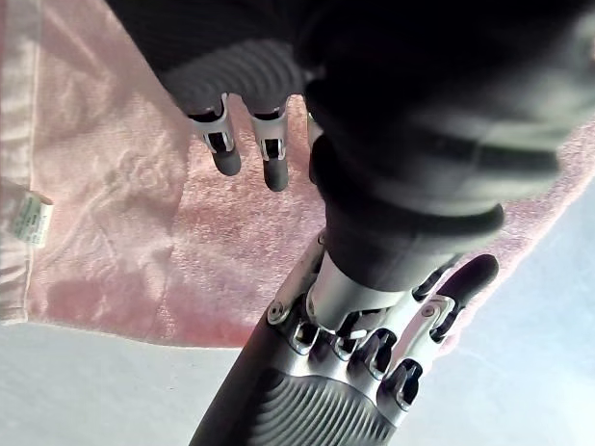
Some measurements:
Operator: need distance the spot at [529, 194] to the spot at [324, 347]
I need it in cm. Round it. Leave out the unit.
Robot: 9
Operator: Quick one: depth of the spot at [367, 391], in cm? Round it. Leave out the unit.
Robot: 13
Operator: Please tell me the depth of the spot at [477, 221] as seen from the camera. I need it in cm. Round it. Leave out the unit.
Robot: 7
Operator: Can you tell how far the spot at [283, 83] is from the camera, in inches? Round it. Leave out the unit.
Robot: 3
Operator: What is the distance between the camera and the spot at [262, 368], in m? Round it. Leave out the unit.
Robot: 0.12
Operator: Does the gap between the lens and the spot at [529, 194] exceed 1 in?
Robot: yes
